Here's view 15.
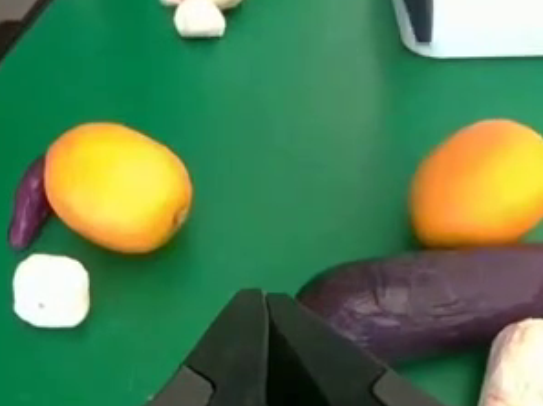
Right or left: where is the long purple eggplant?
right
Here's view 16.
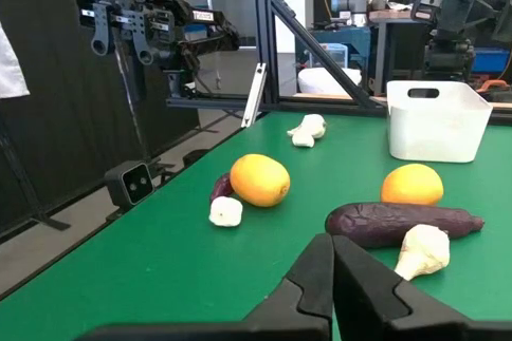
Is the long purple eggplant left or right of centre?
right
